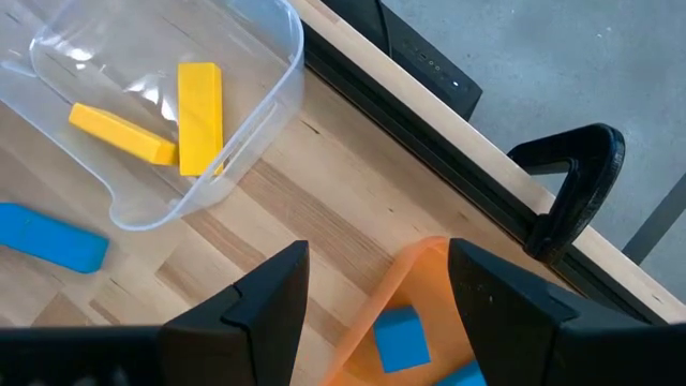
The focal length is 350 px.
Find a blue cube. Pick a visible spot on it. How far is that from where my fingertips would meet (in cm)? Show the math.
Where the fingertips would meet: pixel (383, 253), depth ≈ 10.9 cm
Blue cube: pixel (399, 331), depth ≈ 22.0 cm
Forward = object depth - fingertip depth = 22.0 - 10.9 = 11.1 cm
Right of the fingertips ≈ 2.1 cm
Down from the fingertips ≈ 6.9 cm
Total distance = sqrt(forward^2 + right^2 + down^2) = sqrt(11.1^2 + 2.1^2 + 6.9^2) = 13.2 cm
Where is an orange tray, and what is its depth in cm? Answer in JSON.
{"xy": [415, 284], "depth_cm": 25.1}
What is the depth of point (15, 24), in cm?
25.1
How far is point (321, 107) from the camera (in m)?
0.251
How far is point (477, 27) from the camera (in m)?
1.124
